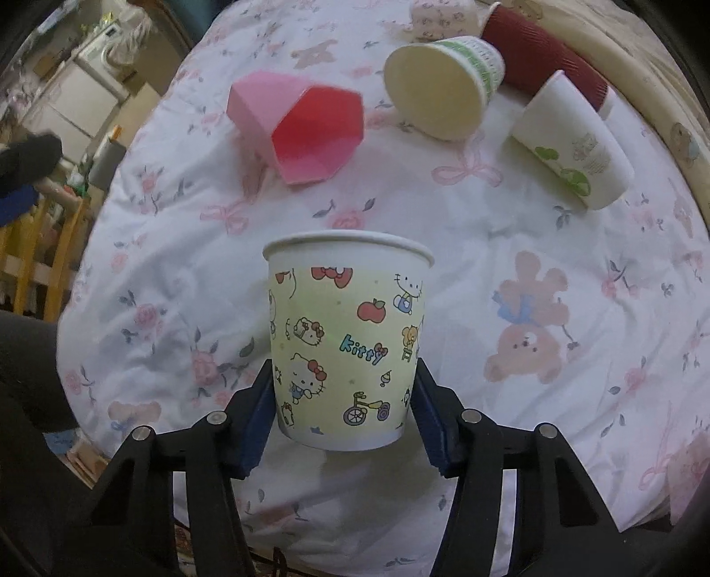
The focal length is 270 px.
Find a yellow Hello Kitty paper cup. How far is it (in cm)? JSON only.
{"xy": [346, 293], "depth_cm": 8.0}
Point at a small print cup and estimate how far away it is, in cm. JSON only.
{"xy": [442, 84], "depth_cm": 11.5}
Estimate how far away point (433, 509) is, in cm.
9.6
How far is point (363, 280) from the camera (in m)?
0.081
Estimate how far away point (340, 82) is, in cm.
18.3
